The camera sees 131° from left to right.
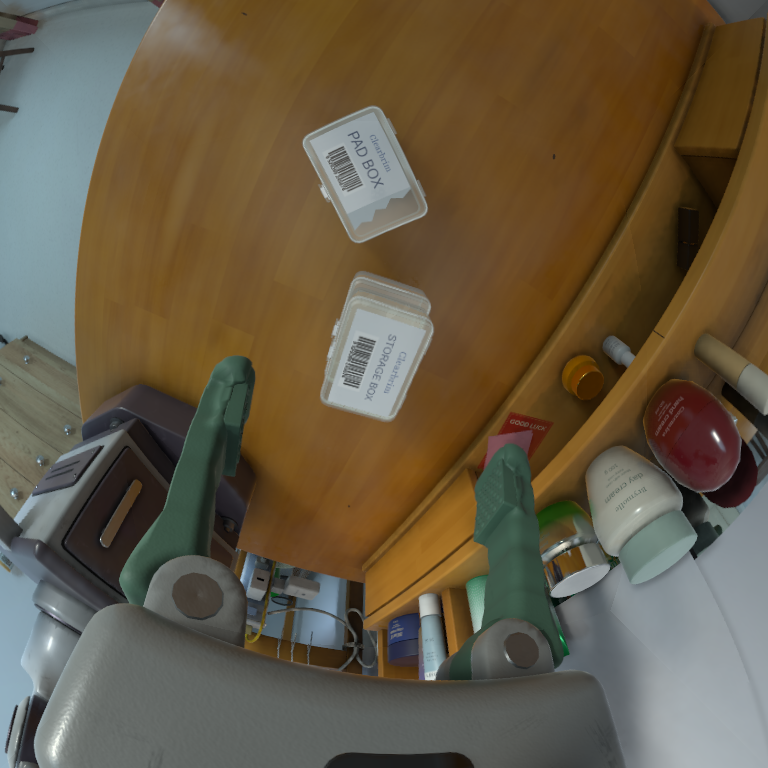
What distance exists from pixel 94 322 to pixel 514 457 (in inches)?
15.27

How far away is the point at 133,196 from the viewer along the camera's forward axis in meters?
0.198

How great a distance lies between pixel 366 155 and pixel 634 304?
10.36 inches

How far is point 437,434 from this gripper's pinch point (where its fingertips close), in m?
0.206

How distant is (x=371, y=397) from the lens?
0.227 m

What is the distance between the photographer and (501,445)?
1.061 ft

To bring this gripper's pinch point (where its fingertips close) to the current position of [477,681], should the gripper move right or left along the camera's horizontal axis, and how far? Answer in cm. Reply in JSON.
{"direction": "right", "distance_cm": 1.9}

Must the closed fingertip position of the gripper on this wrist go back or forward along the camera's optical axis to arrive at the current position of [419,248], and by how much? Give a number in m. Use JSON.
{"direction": "forward", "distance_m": 0.104}

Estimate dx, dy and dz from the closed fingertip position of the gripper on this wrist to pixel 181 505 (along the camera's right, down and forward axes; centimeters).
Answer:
(-4.0, 0.7, -7.4)

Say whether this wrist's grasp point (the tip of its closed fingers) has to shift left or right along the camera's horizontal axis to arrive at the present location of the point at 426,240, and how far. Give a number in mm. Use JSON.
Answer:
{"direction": "right", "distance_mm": 36}

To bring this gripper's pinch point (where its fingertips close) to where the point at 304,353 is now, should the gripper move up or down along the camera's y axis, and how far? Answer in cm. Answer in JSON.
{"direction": "up", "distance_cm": 4.6}

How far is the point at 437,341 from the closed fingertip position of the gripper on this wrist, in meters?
0.162

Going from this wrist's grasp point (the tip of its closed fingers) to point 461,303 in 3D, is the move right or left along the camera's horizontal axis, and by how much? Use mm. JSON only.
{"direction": "right", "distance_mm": 67}

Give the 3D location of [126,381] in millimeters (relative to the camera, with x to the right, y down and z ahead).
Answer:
(-281, -3, 291)

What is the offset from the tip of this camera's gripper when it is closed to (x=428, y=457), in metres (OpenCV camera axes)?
(0.051, 0.058, 0.212)

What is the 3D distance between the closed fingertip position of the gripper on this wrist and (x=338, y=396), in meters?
0.096

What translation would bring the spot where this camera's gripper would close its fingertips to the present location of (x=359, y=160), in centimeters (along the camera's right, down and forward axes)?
(-1.1, -15.8, 4.2)

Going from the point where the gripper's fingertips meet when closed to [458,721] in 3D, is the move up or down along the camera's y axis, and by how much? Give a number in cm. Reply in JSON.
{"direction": "down", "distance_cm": 2.5}

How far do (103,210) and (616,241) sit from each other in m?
0.454

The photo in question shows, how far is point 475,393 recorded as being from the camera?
0.306 metres
